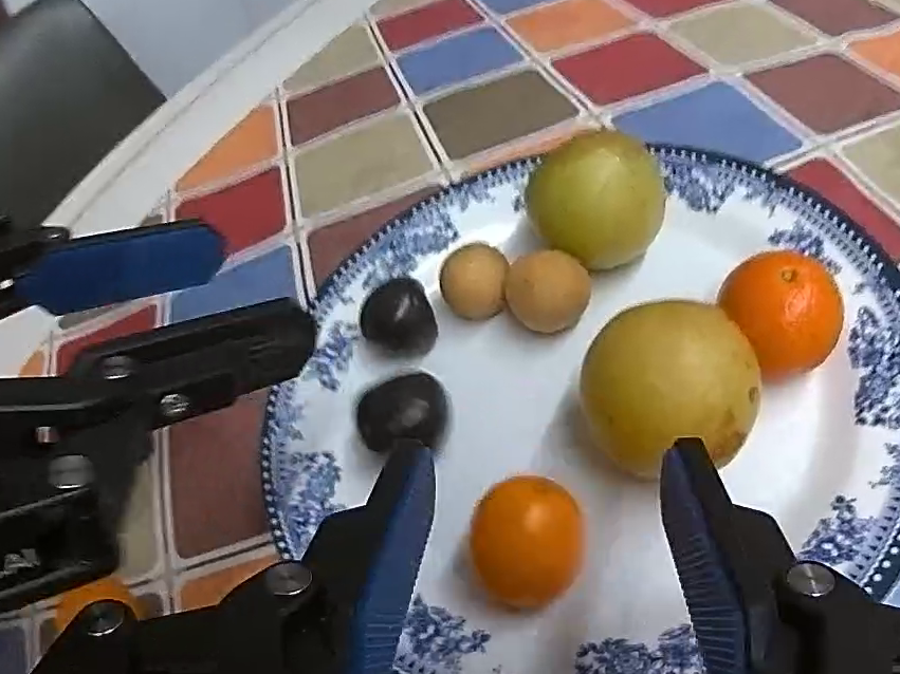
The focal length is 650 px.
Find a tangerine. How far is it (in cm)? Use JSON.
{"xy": [784, 310], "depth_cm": 17.9}
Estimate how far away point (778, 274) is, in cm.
18.3
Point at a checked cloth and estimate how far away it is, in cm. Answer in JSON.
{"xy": [748, 60], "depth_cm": 33.2}
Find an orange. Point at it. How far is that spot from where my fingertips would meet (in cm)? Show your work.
Where the fingertips would meet: at (552, 460), depth: about 12.9 cm
Orange: at (526, 542), depth: about 14.5 cm
Ahead = object depth - fingertip depth = 14.5 - 12.9 = 1.6 cm
Right of the fingertips: about -0.6 cm
Down from the fingertips: about 2.5 cm
Total distance = sqrt(ahead^2 + right^2 + down^2) = sqrt(1.6^2 + (-0.6)^2 + 2.5^2) = 3.0 cm
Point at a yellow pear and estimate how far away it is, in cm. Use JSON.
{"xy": [669, 381], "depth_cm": 15.6}
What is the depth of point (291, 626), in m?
0.07
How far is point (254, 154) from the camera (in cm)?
35.3
